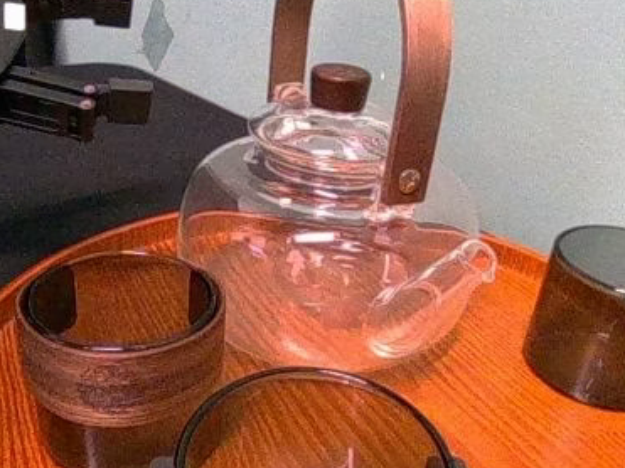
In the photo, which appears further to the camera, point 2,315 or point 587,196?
point 587,196

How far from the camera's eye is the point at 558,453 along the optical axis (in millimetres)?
265

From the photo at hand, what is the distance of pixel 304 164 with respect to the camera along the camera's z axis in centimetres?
28.0

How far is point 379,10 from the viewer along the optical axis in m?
0.510

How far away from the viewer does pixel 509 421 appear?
0.281 meters

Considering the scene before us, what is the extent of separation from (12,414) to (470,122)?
0.347 metres

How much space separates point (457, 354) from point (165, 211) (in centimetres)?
22.2

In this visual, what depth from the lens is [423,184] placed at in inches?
10.37

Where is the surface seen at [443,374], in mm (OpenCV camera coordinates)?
(61, 65, 307)

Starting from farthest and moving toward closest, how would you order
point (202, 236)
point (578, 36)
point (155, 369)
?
point (578, 36)
point (202, 236)
point (155, 369)

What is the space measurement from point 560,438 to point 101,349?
0.190m

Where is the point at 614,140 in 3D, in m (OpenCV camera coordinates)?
(0.174, -0.054, 0.395)

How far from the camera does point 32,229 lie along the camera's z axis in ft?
1.329

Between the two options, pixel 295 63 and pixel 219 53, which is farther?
pixel 219 53

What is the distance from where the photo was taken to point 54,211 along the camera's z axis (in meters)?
0.430

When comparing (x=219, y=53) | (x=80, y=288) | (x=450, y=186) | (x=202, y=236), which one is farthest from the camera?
(x=219, y=53)

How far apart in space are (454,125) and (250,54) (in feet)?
0.798

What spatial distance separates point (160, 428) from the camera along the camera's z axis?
21.9cm

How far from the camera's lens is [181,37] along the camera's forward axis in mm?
726

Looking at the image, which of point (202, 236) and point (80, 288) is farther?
point (202, 236)

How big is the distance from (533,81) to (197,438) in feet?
1.116

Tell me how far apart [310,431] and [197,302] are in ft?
0.274

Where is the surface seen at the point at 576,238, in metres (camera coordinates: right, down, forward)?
(0.124, 0.002, 0.316)
